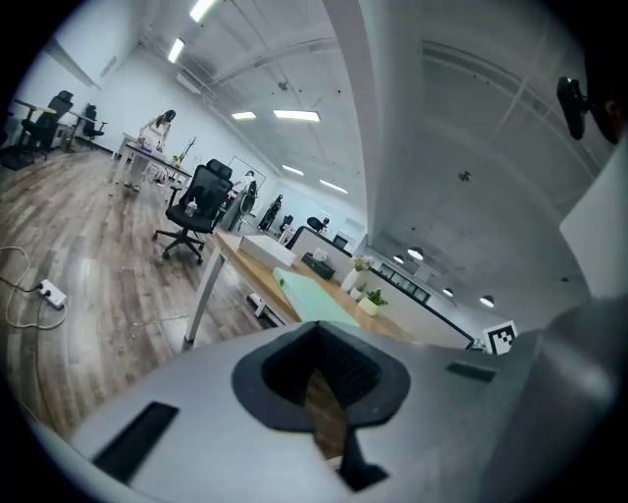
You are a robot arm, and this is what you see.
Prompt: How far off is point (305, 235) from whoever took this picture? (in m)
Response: 1.34 m.

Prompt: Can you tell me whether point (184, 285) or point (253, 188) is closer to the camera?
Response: Point (184, 285).

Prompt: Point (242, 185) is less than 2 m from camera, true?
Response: No.

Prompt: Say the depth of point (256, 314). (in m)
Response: 1.32 m.

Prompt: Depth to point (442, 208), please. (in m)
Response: 3.05 m.

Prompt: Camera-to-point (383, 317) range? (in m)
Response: 0.96 m.

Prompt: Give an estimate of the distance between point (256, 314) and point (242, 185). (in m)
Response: 2.81 m.

